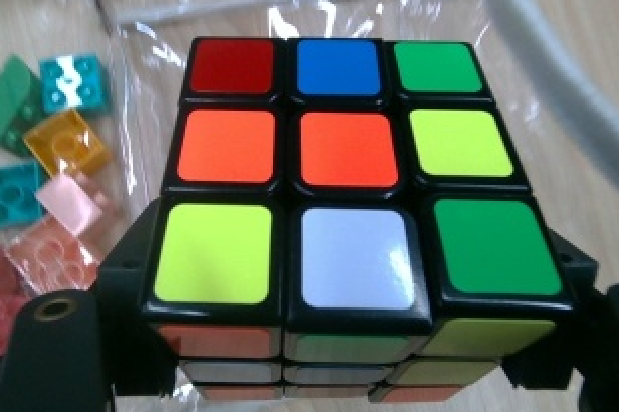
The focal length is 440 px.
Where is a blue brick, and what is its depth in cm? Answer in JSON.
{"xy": [9, 208], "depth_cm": 22.8}
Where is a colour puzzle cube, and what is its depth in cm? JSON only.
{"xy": [352, 276], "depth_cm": 6.6}
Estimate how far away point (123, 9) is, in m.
0.280
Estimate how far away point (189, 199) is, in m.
0.073
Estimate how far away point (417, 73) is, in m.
0.090
